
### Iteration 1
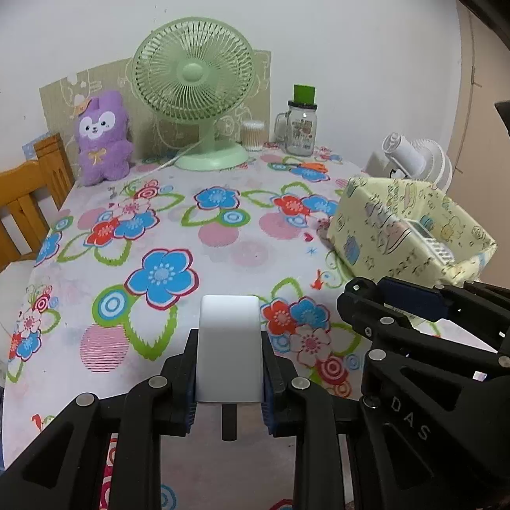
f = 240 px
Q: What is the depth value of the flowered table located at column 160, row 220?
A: 34.8 cm, roughly.
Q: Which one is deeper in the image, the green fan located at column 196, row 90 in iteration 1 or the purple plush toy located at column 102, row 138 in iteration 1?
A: I think the purple plush toy.

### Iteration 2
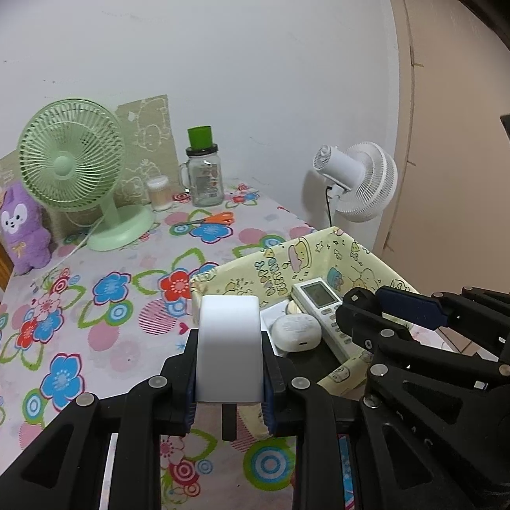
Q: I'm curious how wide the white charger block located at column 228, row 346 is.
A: My estimate is 2.5 cm.
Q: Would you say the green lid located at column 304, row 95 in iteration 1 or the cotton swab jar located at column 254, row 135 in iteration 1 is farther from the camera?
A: I'd go with the cotton swab jar.
